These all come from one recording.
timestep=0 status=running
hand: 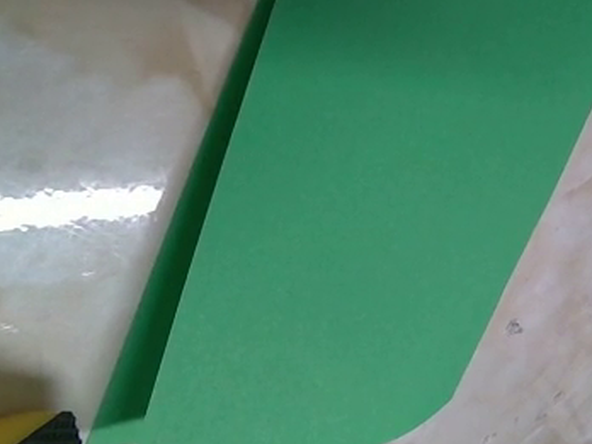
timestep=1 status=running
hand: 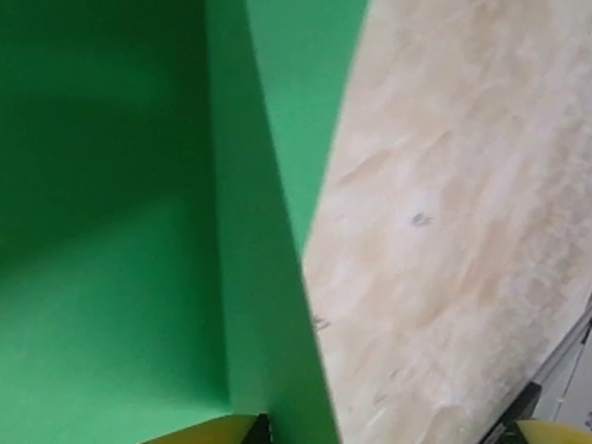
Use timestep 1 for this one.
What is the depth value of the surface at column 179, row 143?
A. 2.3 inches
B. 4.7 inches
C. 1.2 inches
B

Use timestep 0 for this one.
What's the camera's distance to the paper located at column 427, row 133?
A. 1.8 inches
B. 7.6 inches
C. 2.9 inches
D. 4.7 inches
D

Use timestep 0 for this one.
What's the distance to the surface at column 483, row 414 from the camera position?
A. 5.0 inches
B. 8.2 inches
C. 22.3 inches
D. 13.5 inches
B

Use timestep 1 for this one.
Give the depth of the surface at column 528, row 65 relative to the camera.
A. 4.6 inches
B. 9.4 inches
B

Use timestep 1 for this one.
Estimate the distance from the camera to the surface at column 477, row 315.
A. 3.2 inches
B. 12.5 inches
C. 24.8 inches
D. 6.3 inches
B

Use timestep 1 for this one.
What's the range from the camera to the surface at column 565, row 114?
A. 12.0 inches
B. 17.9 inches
A

